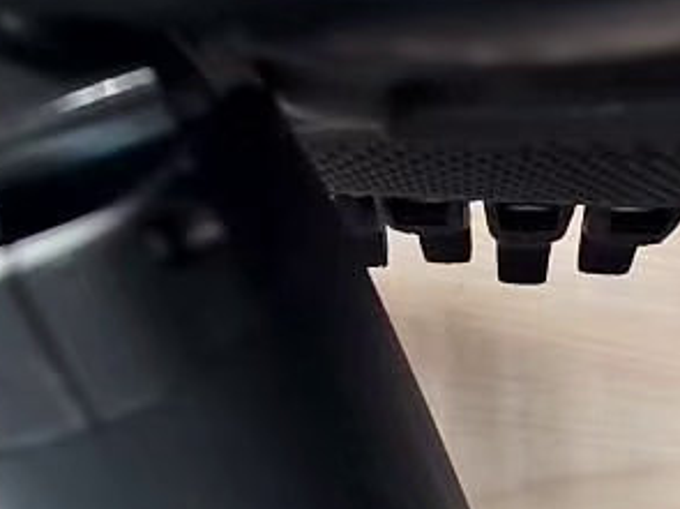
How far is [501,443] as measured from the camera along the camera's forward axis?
0.213 metres

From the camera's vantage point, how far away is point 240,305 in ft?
0.178

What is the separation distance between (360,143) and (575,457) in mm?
181

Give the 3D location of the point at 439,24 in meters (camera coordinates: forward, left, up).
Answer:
(0.050, -0.007, 0.016)

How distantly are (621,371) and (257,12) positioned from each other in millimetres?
219

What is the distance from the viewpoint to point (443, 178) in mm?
77

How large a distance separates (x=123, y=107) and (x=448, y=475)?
4.6 centimetres

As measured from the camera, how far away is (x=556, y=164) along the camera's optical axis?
0.071 meters

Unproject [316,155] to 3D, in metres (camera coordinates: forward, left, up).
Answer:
(0.071, 0.002, 0.009)

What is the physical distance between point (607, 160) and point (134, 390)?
1.92 inches

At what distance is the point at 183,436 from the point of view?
0.052 metres

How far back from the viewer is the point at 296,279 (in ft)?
0.190

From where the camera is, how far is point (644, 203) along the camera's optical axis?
8.8 centimetres

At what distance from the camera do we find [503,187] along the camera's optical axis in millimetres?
80

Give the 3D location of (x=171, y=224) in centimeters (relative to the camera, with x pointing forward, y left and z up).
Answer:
(5.2, 1.1, 0.2)

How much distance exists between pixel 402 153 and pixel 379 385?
0.023 m

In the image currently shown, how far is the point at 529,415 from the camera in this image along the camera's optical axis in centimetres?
21.9
